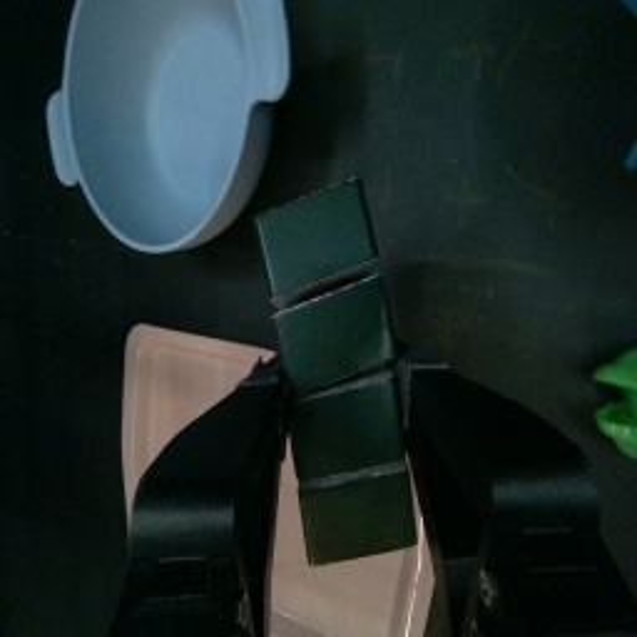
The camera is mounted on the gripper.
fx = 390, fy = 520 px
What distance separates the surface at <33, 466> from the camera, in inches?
12.3
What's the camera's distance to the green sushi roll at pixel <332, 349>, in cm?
12.0
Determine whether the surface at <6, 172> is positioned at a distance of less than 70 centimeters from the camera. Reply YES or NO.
YES
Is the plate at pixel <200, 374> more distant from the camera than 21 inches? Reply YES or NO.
NO
